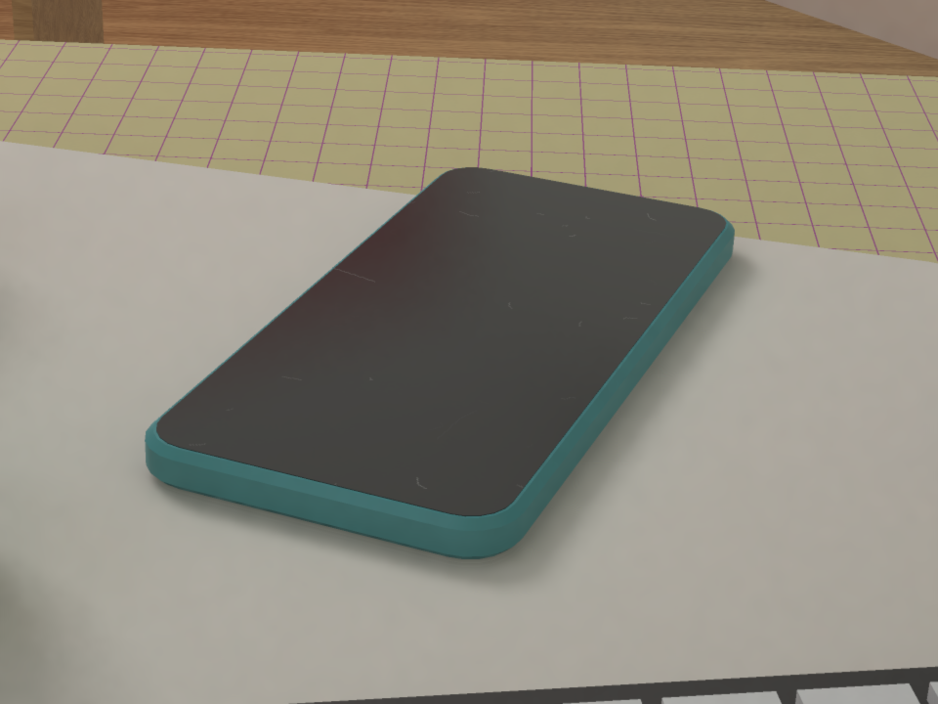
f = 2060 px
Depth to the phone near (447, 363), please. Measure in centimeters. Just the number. 39
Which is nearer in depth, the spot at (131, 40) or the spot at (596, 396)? spot at (596, 396)
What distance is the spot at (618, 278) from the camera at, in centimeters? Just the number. 42
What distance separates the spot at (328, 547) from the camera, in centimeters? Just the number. 34
